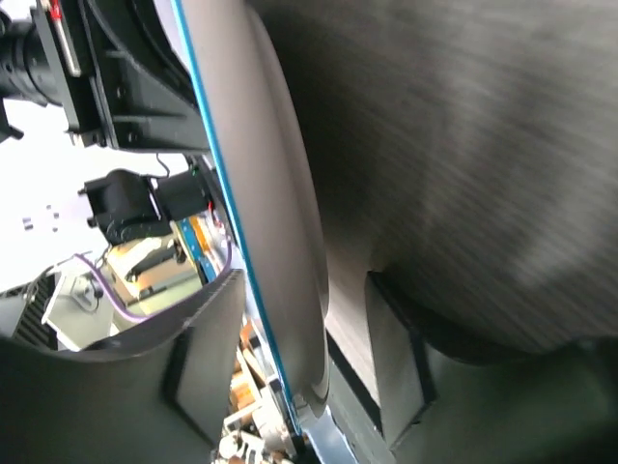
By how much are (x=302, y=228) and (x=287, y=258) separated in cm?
1.0

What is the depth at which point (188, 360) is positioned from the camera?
0.079 metres

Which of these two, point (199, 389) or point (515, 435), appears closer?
point (515, 435)

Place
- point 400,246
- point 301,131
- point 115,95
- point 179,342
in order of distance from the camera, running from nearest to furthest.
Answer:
1. point 179,342
2. point 400,246
3. point 301,131
4. point 115,95

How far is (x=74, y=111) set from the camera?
0.235 metres

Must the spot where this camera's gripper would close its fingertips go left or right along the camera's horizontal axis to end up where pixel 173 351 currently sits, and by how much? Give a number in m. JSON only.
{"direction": "left", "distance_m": 0.023}

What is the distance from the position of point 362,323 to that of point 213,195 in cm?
35.9

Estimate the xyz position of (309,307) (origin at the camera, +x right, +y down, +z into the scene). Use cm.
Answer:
(0.0, 2.1, 10.3)

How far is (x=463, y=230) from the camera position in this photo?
93mm

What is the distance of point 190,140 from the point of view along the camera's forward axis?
252 millimetres

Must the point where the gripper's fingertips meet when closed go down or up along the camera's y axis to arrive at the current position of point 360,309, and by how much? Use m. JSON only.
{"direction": "down", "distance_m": 0.020}

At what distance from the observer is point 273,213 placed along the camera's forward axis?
92mm

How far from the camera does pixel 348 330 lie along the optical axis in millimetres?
217

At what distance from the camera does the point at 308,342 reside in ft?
0.344

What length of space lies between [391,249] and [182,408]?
83mm

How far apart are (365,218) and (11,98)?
0.997 ft

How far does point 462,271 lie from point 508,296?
0.015 metres

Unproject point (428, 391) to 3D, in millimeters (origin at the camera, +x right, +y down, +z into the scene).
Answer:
(21, 29, 68)

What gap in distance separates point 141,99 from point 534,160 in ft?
0.809

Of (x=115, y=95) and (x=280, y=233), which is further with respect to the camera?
(x=115, y=95)

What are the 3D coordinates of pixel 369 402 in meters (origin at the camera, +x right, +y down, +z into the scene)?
(0.040, 0.115, 0.254)

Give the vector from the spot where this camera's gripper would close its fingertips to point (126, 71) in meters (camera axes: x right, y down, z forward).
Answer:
(-0.116, -0.121, 0.092)

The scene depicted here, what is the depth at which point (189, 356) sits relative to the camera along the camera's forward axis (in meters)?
0.079

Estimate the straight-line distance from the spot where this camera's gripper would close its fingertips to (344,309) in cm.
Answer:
6.7

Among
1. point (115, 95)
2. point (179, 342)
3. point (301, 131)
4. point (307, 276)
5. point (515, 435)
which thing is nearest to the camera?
point (515, 435)

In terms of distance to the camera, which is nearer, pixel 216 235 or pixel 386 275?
pixel 386 275

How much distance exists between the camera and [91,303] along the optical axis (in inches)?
34.59
